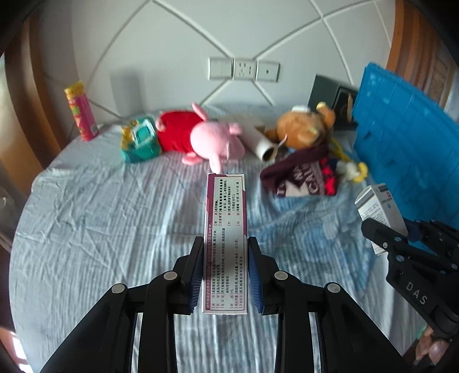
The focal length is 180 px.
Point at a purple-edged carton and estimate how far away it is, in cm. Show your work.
Location: (225, 244)
Edges: (205, 244), (247, 244)
Span in the image = 247 - 205 = 42 px
Physical span ~ 2.6 cm
Depth = focal length * physical span / span in the image = 180 * 2.6 / 42 = 11.1 cm
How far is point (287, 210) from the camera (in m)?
0.306
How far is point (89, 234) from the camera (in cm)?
25.0
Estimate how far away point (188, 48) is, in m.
0.411
